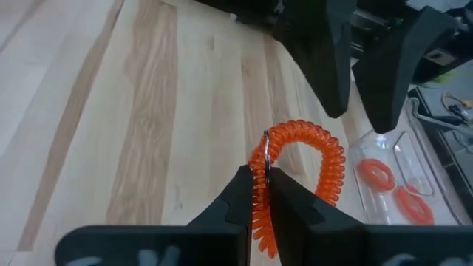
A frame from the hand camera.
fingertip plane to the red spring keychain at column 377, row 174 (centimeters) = 22.0
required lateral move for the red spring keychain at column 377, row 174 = right
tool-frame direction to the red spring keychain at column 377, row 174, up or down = down
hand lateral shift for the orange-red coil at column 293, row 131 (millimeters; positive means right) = +13
